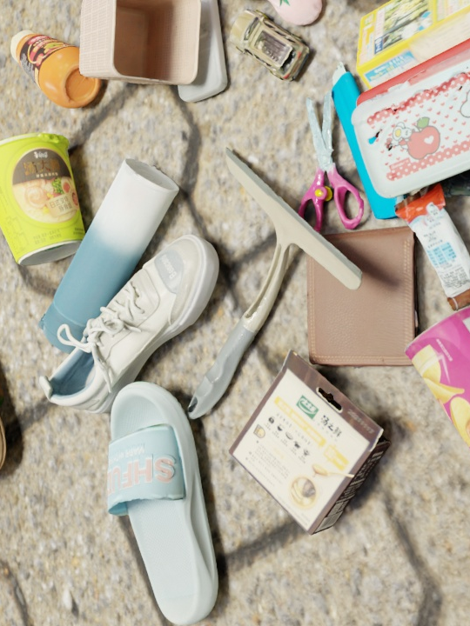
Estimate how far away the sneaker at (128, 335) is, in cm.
81.1
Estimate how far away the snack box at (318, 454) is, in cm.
71.8
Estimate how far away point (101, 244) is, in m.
0.817
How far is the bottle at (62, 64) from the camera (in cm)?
91.1
